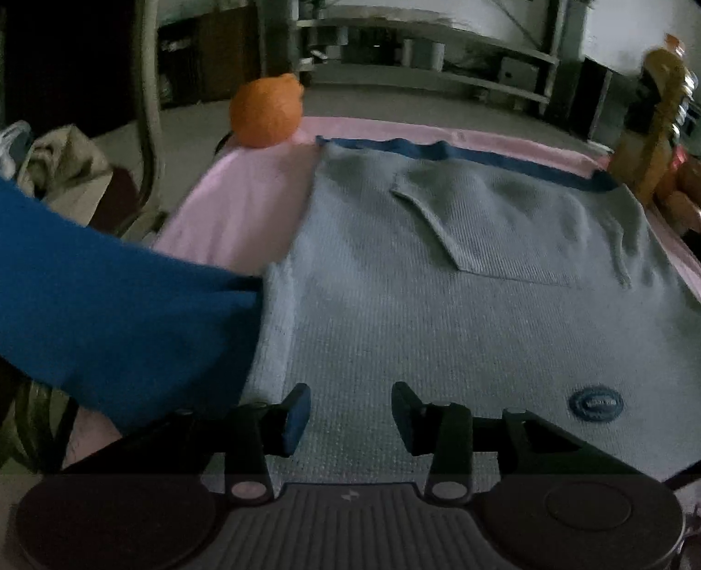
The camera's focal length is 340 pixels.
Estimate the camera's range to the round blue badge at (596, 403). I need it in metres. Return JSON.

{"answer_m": 0.171}

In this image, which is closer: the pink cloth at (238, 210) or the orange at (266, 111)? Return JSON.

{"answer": "pink cloth"}

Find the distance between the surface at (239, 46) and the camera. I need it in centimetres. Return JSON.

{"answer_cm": 158.3}

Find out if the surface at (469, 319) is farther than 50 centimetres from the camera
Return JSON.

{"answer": false}

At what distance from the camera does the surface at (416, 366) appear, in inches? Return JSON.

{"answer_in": 7.7}

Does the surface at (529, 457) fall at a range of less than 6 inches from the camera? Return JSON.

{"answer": true}

